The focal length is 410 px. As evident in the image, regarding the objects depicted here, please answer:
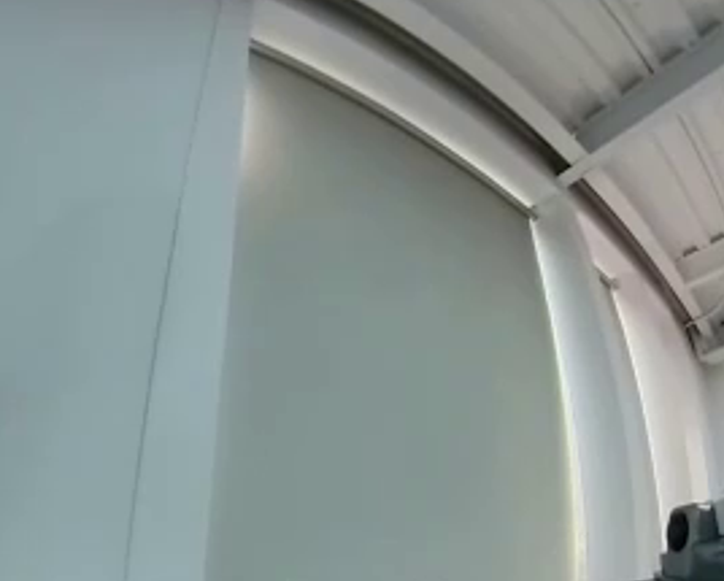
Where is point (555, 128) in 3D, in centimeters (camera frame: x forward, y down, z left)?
(196.3, -76.9, -91.6)

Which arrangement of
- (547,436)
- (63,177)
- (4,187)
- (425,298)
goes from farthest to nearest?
(547,436) → (425,298) → (63,177) → (4,187)

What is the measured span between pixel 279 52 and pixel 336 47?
0.20 m

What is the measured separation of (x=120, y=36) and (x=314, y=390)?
873 mm

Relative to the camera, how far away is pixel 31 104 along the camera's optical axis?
0.53 m

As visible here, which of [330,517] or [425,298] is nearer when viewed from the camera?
[330,517]

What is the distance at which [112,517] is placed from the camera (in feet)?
1.12

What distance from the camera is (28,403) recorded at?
0.34m

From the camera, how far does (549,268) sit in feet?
6.74

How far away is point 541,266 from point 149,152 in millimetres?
1861

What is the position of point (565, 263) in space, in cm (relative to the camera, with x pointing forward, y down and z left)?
(200.4, -15.2, -96.9)

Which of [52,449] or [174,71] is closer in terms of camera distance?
[52,449]

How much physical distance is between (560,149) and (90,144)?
6.902 feet

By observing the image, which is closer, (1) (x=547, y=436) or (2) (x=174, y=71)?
(2) (x=174, y=71)

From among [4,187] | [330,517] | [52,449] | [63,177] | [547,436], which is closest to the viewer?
[52,449]

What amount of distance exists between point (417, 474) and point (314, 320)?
1.431 ft

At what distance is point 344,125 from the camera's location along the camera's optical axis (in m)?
1.41

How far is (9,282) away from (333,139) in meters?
1.10

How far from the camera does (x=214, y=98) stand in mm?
807

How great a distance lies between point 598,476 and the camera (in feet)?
4.95

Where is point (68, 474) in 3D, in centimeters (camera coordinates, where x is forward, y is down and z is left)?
(33.4, 19.3, 31.4)

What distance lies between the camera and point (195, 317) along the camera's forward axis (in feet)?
1.75

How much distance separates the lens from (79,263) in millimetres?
461
